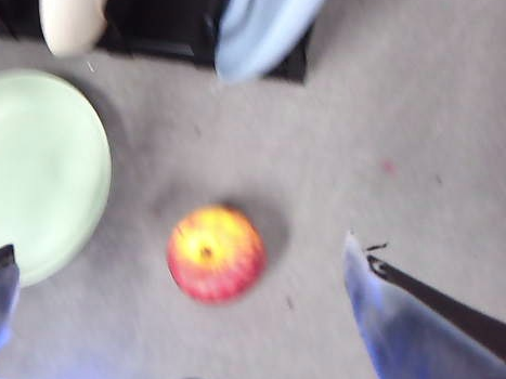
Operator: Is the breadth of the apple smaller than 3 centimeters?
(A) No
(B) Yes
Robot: (A)
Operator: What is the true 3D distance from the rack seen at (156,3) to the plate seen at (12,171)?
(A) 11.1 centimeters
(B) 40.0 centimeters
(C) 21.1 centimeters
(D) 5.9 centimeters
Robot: (C)
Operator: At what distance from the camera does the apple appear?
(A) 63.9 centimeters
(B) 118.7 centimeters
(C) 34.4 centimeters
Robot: (C)
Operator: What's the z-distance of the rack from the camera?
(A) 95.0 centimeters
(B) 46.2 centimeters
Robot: (B)
